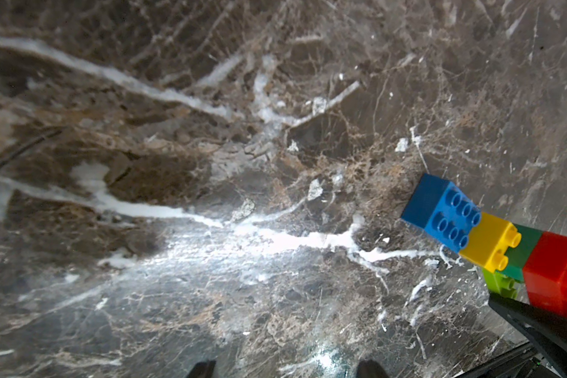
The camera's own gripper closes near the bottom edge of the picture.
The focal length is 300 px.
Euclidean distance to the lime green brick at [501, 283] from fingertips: 210 mm.
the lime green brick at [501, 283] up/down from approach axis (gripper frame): 65 mm down.
